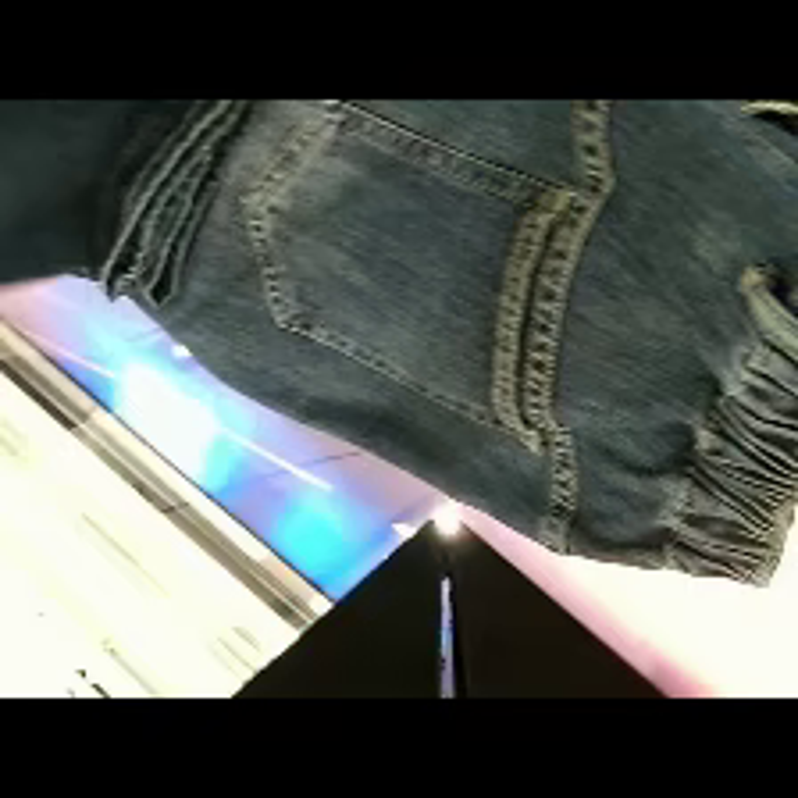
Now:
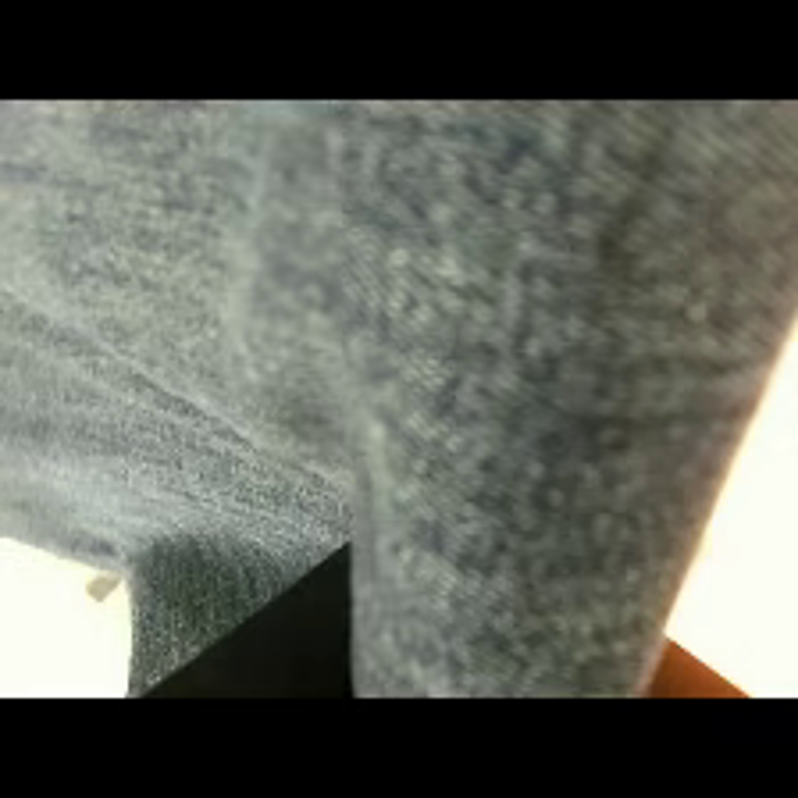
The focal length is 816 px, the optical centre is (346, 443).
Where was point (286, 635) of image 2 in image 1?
on the gripper
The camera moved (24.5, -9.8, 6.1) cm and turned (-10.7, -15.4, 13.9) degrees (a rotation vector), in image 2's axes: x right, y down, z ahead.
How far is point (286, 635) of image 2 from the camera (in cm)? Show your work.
Match in image 1: it moves with the camera, so can't triangulate
Depth by eye: about 11.4 cm
